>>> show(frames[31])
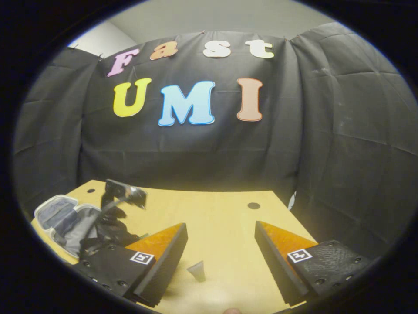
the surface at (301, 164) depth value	62.2 cm
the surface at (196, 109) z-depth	67.9 cm
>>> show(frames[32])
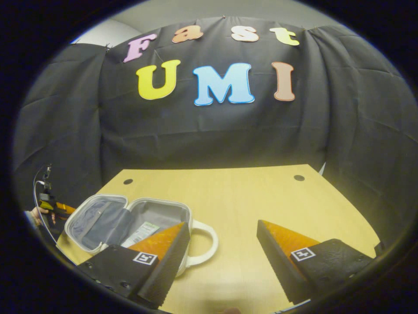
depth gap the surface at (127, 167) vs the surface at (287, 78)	25.2 cm
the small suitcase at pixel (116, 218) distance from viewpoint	29.0 cm
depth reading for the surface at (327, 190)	40.9 cm
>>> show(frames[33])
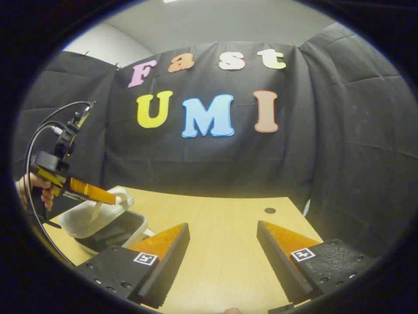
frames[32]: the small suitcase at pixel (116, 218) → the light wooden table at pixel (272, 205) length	49.4 cm
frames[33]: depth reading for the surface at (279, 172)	70.0 cm
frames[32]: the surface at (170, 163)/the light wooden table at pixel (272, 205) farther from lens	The surface at (170, 163)
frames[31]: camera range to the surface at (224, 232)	37.0 cm
